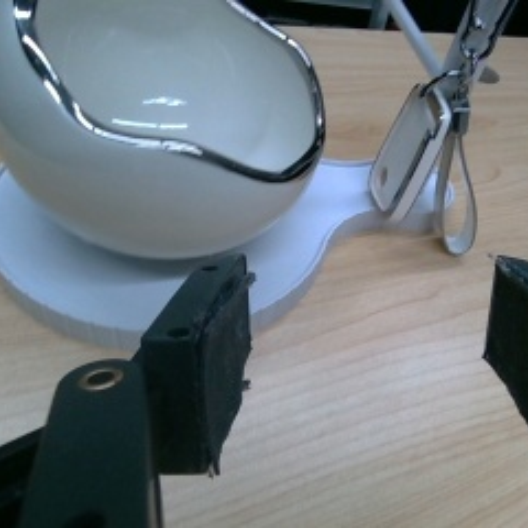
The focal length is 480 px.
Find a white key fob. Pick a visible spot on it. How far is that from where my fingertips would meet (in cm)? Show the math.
Where the fingertips would meet: pixel (364, 296), depth ≈ 11.4 cm
White key fob: pixel (412, 146), depth ≈ 24.9 cm
Ahead = object depth - fingertip depth = 24.9 - 11.4 = 13.5 cm
Right of the fingertips ≈ 3.7 cm
Down from the fingertips ≈ -6.9 cm
Straight-line distance = √(ahead² + right² + down²) = √(13.5² + 3.7² + (-6.9)²) = 15.6 cm
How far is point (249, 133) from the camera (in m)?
0.261
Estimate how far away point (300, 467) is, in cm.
18.4
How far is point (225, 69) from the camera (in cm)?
24.3
